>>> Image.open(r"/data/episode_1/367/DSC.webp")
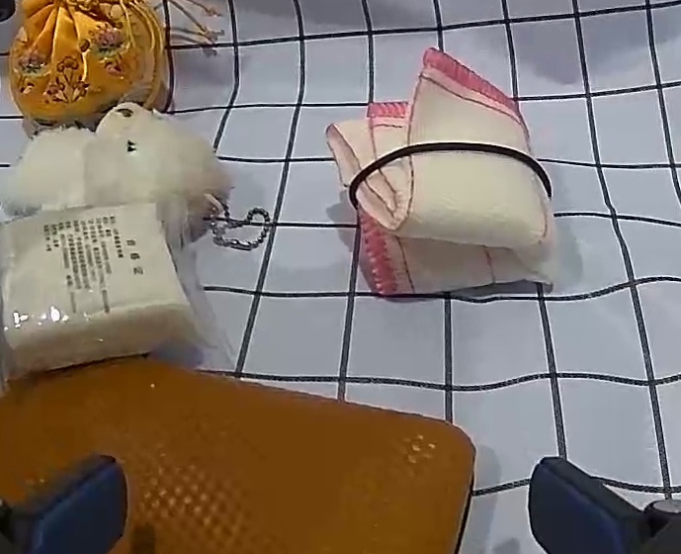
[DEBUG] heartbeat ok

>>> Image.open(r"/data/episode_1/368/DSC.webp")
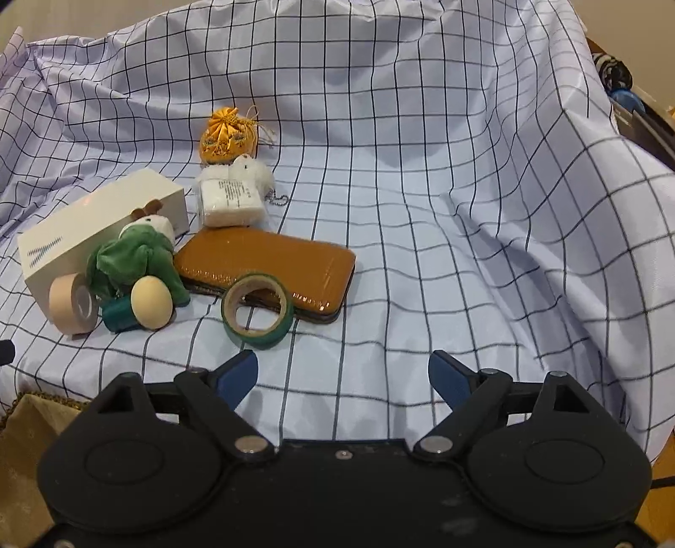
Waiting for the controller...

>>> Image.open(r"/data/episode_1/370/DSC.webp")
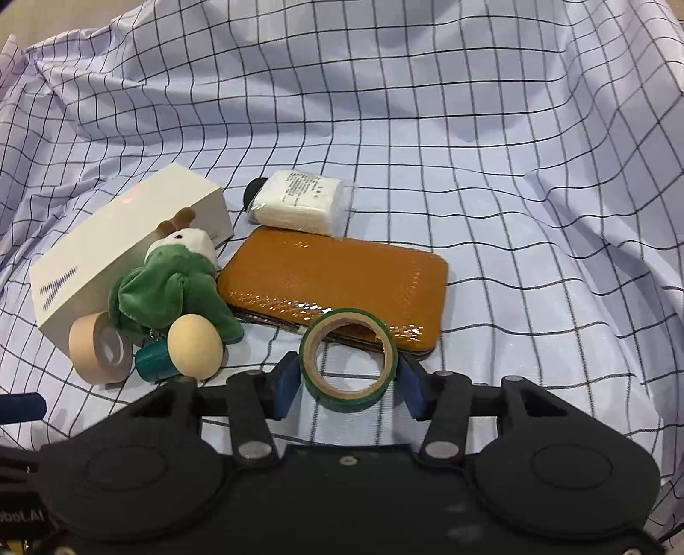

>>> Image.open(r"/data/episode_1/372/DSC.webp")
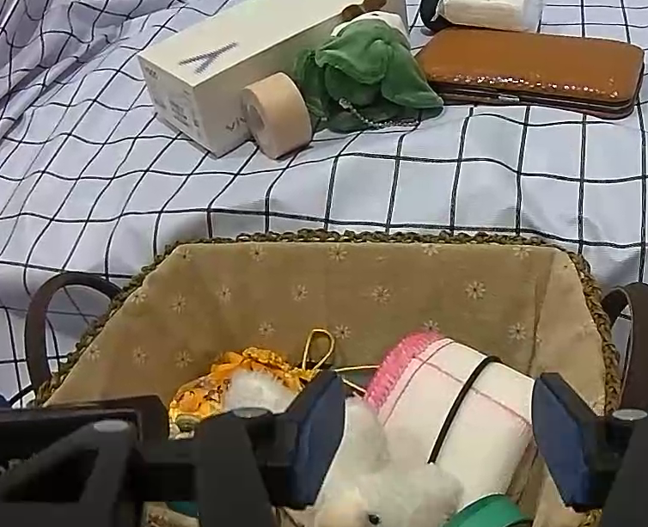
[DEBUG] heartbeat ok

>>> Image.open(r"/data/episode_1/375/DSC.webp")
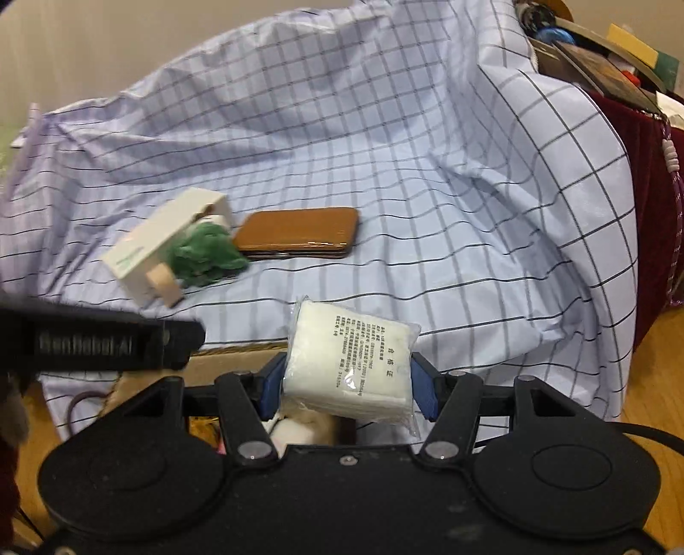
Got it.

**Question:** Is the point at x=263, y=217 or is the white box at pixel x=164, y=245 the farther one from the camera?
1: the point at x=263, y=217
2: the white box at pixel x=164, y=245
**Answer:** 1

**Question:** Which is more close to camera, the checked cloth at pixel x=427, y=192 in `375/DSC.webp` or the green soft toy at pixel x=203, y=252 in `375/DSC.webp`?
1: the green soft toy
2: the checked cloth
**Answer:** 1

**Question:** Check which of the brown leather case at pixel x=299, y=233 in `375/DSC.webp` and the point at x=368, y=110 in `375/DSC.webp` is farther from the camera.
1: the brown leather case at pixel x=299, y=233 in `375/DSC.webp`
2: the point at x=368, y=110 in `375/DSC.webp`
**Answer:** 2

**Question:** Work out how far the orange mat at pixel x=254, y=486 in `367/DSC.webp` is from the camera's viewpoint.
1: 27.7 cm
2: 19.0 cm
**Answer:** 2

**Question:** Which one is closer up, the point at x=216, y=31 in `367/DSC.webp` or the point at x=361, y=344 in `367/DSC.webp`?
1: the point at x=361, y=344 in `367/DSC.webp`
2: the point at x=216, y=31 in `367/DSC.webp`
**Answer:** 1

